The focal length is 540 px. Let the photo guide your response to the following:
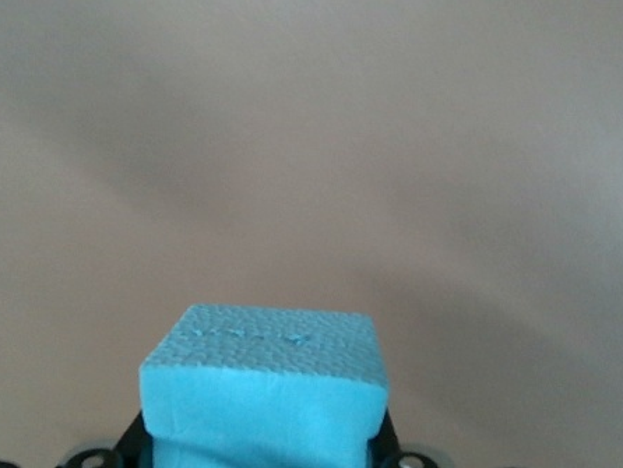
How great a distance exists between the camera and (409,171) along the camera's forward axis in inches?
13.38

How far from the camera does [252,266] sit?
375 mm

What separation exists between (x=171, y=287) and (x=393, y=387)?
17.4 cm

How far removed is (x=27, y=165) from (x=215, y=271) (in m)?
0.15

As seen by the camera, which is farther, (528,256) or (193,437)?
(528,256)

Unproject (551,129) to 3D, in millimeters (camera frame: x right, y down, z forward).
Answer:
(142, -62, 320)

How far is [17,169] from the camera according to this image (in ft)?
1.24

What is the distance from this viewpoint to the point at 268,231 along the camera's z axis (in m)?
0.36

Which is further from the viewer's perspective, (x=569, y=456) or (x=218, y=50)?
(x=569, y=456)

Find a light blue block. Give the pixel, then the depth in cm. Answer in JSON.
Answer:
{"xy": [264, 426], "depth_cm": 12.3}

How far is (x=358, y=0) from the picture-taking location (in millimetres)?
315

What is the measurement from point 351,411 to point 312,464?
1.5 centimetres

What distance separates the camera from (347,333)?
0.516ft

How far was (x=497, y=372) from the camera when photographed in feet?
1.22

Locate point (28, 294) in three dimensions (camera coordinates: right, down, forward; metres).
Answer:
(-0.217, 0.046, 0.409)

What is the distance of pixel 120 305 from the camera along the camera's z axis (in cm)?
40.0

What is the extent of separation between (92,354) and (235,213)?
0.17m

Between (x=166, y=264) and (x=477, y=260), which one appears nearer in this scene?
(x=477, y=260)
